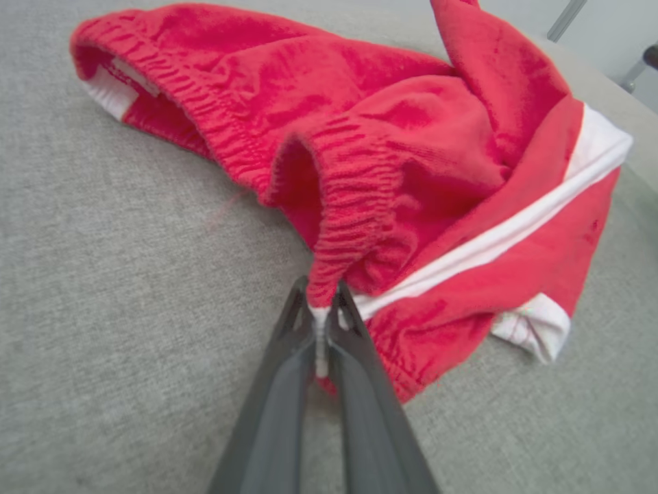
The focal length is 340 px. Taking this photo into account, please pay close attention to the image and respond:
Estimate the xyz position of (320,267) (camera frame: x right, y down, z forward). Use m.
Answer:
(-0.002, 0.006, 0.093)

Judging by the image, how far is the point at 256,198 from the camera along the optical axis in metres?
0.136

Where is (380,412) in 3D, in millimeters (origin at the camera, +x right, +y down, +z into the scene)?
(10, 31, 61)

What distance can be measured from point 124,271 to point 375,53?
145mm

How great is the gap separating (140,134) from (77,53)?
0.033m

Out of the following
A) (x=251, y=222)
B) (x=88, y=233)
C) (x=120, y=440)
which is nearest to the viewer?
(x=120, y=440)

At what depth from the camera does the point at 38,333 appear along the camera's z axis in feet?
0.283

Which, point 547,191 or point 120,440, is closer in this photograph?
point 120,440

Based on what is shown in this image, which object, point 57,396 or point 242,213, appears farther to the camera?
point 242,213

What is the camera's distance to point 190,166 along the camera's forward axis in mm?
135

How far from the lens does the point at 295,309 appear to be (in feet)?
0.296

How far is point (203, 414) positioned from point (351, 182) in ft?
0.244

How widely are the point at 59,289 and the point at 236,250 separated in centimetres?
5.3

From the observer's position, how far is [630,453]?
0.132m

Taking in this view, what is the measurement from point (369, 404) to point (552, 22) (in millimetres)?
1247

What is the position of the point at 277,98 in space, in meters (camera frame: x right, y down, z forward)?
(-0.020, -0.059, 0.135)

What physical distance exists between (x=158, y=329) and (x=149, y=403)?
2.1cm

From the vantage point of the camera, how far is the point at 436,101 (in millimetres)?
134

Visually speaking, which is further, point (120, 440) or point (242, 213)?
point (242, 213)

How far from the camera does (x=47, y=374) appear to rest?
82mm

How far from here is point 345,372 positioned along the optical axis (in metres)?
0.071

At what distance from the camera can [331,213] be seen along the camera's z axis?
0.090 metres

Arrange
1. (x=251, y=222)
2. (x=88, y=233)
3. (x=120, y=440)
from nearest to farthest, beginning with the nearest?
(x=120, y=440) → (x=88, y=233) → (x=251, y=222)
